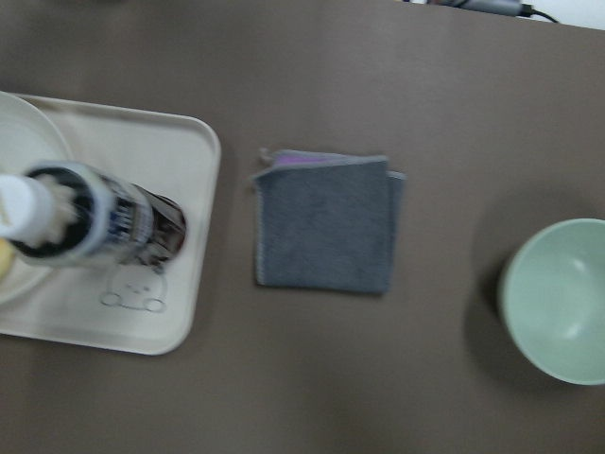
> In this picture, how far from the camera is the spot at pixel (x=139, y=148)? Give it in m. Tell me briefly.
I'd estimate 0.417 m.
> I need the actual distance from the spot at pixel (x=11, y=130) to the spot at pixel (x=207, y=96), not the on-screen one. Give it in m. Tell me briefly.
It's about 0.184 m.
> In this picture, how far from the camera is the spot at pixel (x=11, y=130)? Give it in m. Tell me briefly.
Roughly 0.407 m.
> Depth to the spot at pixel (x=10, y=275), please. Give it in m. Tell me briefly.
Roughly 0.396 m from the viewpoint.
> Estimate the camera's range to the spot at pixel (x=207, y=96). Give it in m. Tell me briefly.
I'd estimate 0.422 m.
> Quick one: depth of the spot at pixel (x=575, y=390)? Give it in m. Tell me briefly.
The depth is 0.394 m.
